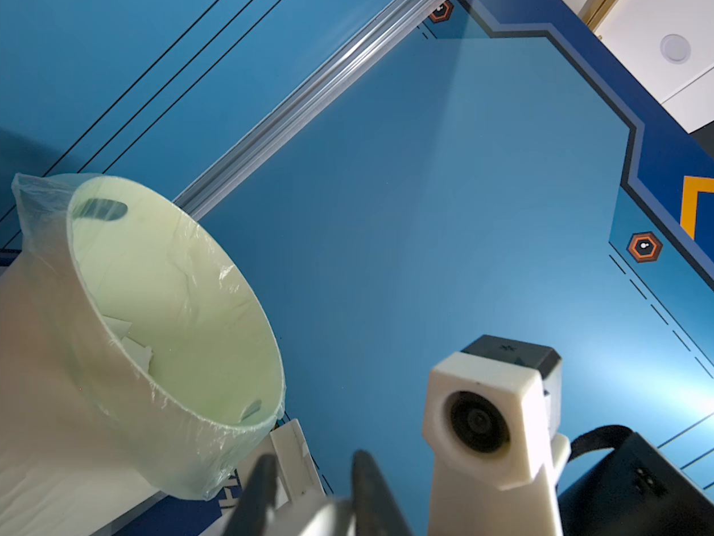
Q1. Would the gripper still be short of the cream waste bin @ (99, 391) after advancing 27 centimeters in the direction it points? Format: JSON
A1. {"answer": false}

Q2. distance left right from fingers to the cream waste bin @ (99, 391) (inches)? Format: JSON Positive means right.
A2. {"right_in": -5}

